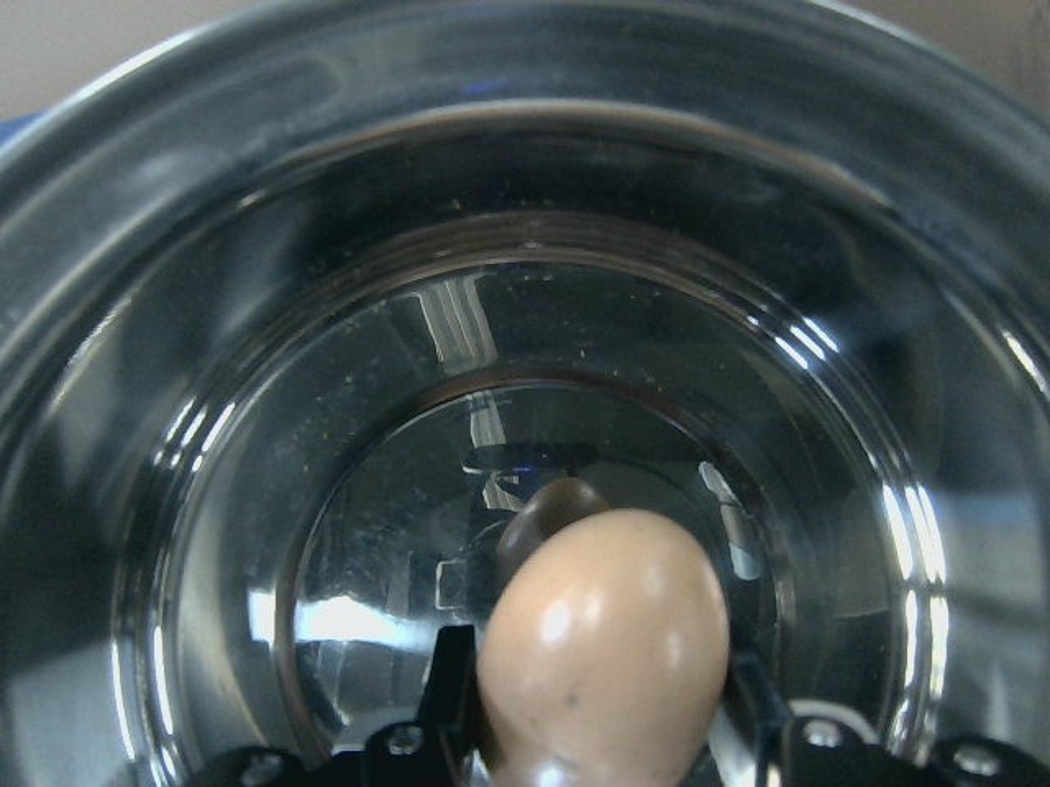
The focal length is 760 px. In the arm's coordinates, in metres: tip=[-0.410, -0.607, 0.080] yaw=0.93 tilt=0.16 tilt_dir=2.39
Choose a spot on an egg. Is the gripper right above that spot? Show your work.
Egg: pixel (602, 659)
Where the gripper would land: (588, 668)
Offset right in the image ≈ -0.001 m
Offset up in the image ≈ 0.012 m
Image right, in the arm's axes = (cos(yaw), sin(yaw)) = (cos(0.93), sin(0.93)) = (0.598, 0.802)
Image up, in the arm's axes = (-sin(yaw), cos(yaw)) = (-0.802, 0.598)
Move = offset right × image right + offset up × image up = -0.001 × (0.598, 0.802) + 0.012 × (-0.802, 0.598) = (-0.010, 0.006) m
Goal = tip + move = (-0.410, -0.607) + (-0.010, 0.006) = (-0.420, -0.601) m
Length of the move = √((-0.010)² + 0.006²) = 0.012 m
Lined up (within 0.02 m)? 0.012 < 0.02, so yes
